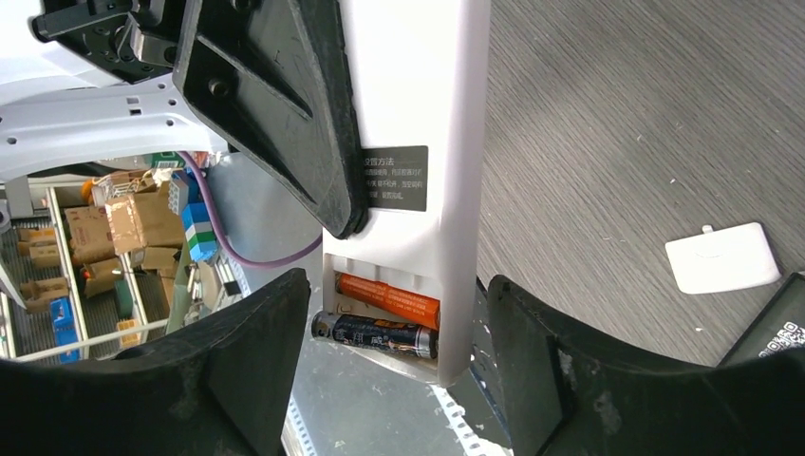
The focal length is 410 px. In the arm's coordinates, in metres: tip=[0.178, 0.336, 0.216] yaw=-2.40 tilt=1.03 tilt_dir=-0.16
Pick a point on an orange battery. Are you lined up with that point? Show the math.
Orange battery: at (398, 301)
Going straight down, the gripper lands at: (396, 275)
Gap right in the picture ≈ 0.025 m
Gap up in the picture ≈ 0.000 m
Picture right, in the arm's axes = (cos(yaw), sin(yaw)) = (cos(-2.40), sin(-2.40)) = (-0.737, -0.675)
Picture up, in the arm's axes = (-sin(yaw), cos(yaw)) = (0.675, -0.737)
Move = gap right * picture right + gap up * picture up = 0.025 * (-0.737, -0.675) + 0.000 * (0.675, -0.737) = (-0.018, -0.017) m
Target = tip + move = (0.178, 0.336) + (-0.018, -0.017) = (0.160, 0.319) m
Length of the move = sqrt((-0.018)^2 + (-0.017)^2) = 0.025 m
Lined up (within 0.02 m)? 0.025 >= 0.02, so no
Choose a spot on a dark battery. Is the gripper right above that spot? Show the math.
Dark battery: at (409, 339)
Going straight down, the gripper lands at: (396, 275)
Gap right in the picture ≈ 0.030 m
Gap up in the picture ≈ -0.009 m
Picture right, in the arm's axes = (cos(yaw), sin(yaw)) = (cos(-2.40), sin(-2.40)) = (-0.737, -0.675)
Picture up, in the arm's axes = (-sin(yaw), cos(yaw)) = (0.675, -0.737)
Move = gap right * picture right + gap up * picture up = 0.030 * (-0.737, -0.675) + (-0.009) * (0.675, -0.737) = (-0.028, -0.014) m
Target = tip + move = (0.178, 0.336) + (-0.028, -0.014) = (0.150, 0.322) m
Length of the move = sqrt((-0.028)^2 + (-0.014)^2) = 0.031 m
Lined up (within 0.02 m)? 0.031 >= 0.02, so no
